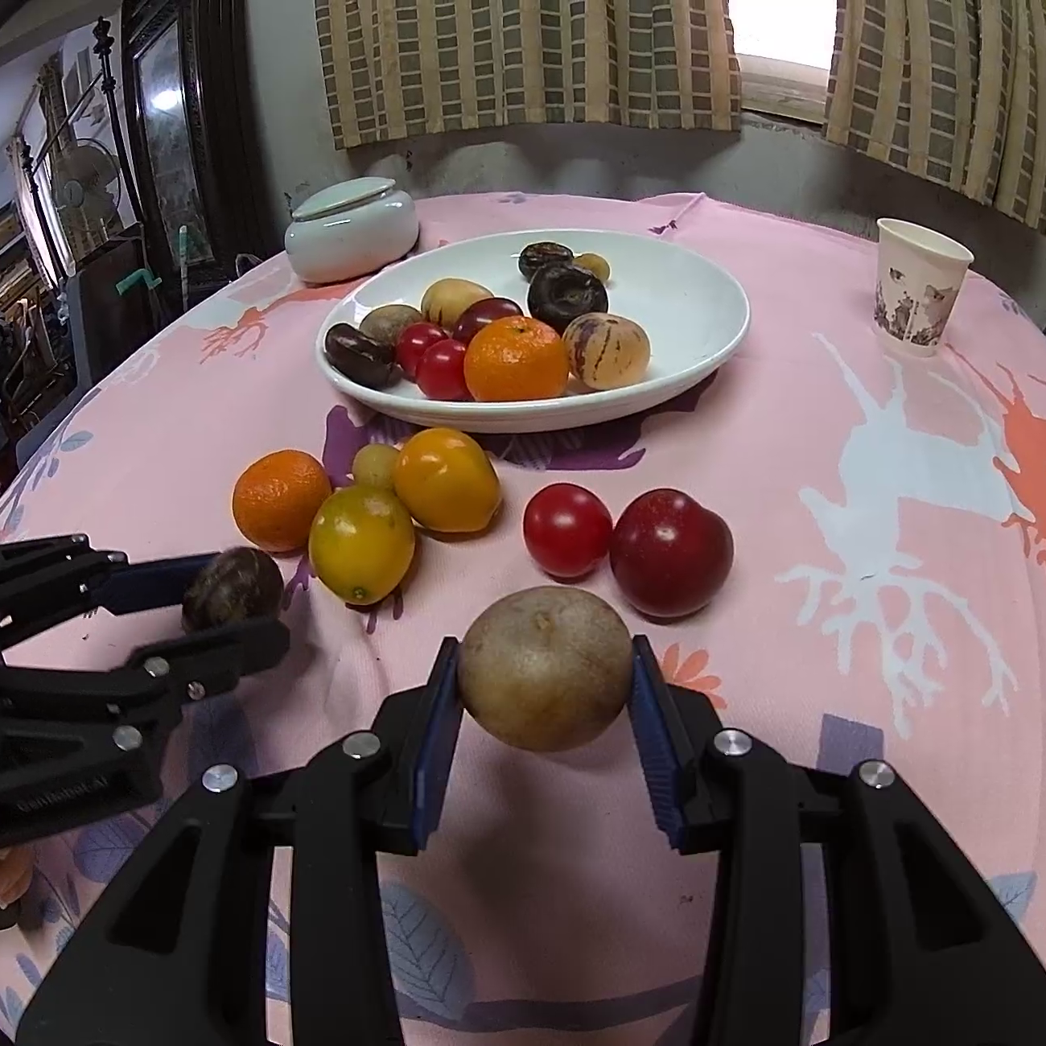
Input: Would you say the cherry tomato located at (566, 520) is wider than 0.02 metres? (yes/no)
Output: Yes.
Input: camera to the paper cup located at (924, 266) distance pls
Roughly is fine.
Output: Roughly 21 centimetres.
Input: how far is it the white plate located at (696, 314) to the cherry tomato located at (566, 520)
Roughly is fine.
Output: Roughly 19 centimetres.
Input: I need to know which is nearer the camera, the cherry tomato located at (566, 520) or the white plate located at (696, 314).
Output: The cherry tomato.
